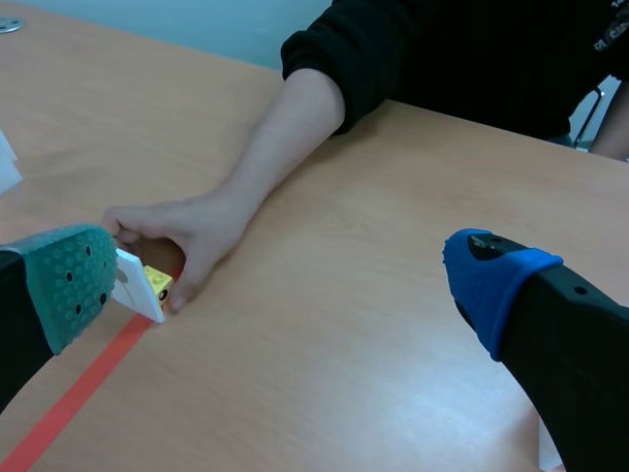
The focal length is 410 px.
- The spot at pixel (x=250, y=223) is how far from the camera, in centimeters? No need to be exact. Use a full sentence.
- Looking through the camera, the spot at pixel (x=250, y=223) is about 46 centimeters away.
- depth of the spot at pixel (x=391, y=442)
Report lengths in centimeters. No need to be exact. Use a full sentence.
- The spot at pixel (x=391, y=442) appears at a camera distance of 31 centimeters.
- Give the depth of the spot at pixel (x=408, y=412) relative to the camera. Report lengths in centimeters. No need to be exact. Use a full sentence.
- Relative to the camera, the spot at pixel (x=408, y=412) sits at a depth of 32 centimeters.
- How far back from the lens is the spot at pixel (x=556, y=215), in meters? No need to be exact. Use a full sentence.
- Seen from the camera, the spot at pixel (x=556, y=215) lies at a depth of 0.48 meters.
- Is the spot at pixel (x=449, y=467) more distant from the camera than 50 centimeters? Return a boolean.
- False
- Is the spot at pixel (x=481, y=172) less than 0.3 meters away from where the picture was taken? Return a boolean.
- False
